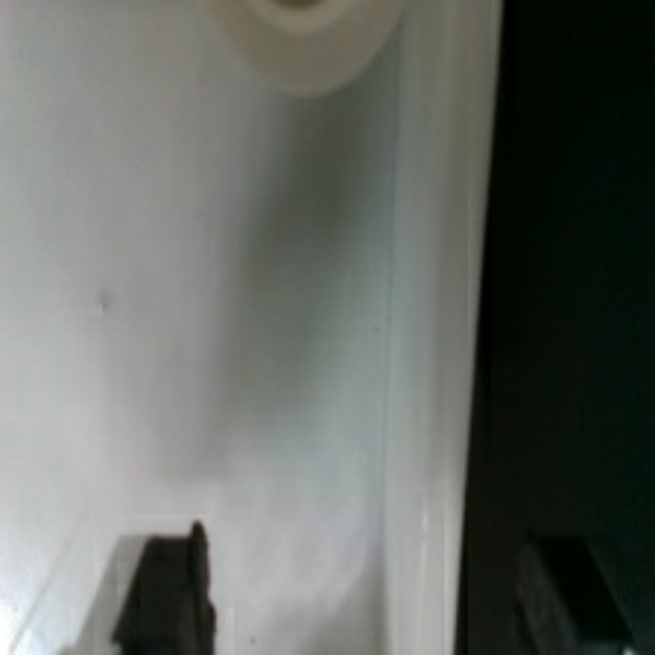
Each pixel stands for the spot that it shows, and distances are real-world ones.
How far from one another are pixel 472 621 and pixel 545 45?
73 millimetres

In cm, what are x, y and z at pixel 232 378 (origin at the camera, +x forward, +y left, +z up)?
(9.6, 2.1, -0.7)

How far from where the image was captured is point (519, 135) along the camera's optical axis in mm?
84

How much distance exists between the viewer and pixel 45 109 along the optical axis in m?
0.08

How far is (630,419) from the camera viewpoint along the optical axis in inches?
4.38

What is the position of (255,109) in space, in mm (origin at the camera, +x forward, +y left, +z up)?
(86, 14, 22)

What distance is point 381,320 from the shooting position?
9.8 cm

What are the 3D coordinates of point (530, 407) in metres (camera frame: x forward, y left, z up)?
(0.106, -0.045, -0.011)

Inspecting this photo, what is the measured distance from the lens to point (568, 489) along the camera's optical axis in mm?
113

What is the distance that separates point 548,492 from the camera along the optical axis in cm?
11.1

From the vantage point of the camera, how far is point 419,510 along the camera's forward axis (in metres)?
0.10

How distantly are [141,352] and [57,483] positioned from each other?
0.081 ft

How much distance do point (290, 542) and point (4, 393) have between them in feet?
0.20

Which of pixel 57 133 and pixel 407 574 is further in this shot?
pixel 407 574

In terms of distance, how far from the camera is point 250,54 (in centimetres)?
8.4

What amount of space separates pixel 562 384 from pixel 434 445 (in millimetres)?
35

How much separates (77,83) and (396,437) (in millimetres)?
71

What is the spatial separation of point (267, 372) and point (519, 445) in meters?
0.06

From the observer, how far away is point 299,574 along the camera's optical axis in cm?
10.8
